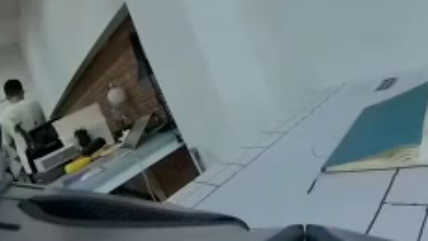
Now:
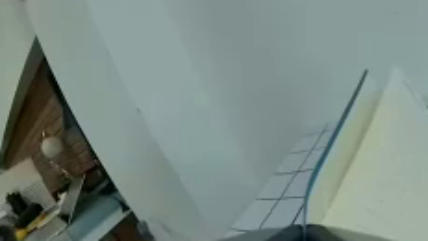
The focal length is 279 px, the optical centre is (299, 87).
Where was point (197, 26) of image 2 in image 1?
[250, 12]
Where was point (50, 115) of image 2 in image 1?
[117, 71]
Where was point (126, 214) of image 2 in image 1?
[181, 144]
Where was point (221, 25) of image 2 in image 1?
[267, 12]
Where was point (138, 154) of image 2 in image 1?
[200, 95]
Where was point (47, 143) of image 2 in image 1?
[113, 92]
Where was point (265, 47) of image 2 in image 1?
[295, 30]
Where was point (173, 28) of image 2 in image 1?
[233, 11]
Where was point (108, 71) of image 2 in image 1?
[188, 36]
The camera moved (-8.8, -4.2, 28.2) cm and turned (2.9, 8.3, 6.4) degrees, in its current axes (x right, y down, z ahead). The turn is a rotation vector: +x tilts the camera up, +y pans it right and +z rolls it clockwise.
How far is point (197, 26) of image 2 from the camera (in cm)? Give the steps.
In image 1: (250, 12)
Lens distortion: too large to triangulate
Depth ≈ 65.6 cm
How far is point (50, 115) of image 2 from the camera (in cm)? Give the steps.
In image 1: (117, 71)
Lens distortion: too large to triangulate
Depth ≈ 129.7 cm
